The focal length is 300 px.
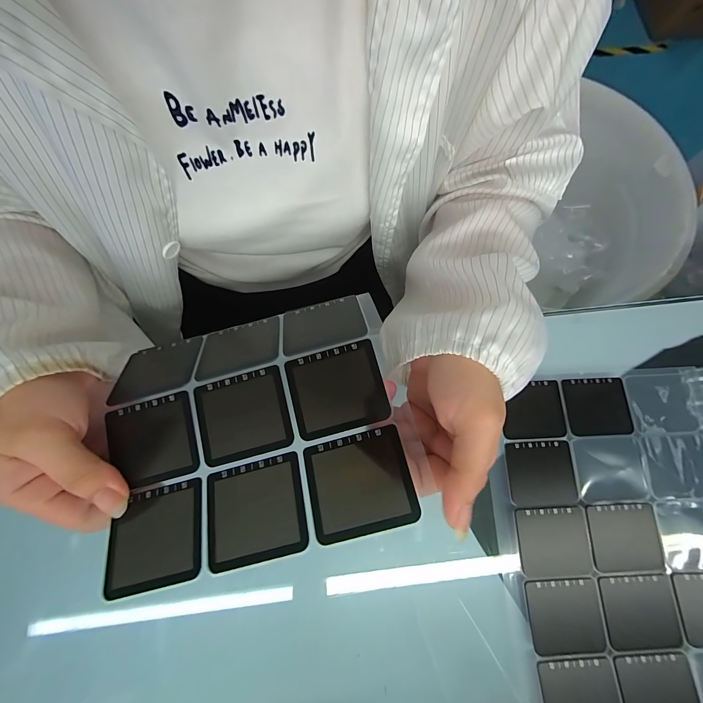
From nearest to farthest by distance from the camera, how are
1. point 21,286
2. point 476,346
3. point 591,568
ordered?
point 476,346 < point 21,286 < point 591,568

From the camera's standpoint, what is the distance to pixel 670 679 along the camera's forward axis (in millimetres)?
223

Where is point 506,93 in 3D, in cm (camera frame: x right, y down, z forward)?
(10.0, -16.6, 19.2)

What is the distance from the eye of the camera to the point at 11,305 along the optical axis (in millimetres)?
194

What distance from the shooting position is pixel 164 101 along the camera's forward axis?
17.6 cm

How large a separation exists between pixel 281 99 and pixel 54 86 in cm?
11.1

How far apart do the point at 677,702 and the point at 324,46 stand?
1.632 ft

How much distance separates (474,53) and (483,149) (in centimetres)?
6.7

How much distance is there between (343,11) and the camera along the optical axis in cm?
14.8

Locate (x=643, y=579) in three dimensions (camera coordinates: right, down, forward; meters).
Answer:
(0.232, 0.181, 0.238)

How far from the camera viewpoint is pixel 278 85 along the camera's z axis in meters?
0.177

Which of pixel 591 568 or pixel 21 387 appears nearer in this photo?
pixel 21 387

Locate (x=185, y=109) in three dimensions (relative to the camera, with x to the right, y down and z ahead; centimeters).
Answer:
(-10.0, -14.5, 18.0)

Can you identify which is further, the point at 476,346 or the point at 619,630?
the point at 619,630

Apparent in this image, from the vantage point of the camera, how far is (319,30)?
0.155 meters

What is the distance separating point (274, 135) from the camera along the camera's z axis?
0.662ft

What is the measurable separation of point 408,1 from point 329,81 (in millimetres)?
51

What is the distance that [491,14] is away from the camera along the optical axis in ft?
0.547

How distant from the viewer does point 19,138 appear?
0.572ft

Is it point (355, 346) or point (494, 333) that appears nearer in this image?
point (494, 333)

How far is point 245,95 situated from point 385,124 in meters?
0.086

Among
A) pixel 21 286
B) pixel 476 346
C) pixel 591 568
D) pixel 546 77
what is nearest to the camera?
pixel 476 346

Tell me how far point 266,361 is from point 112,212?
0.556ft
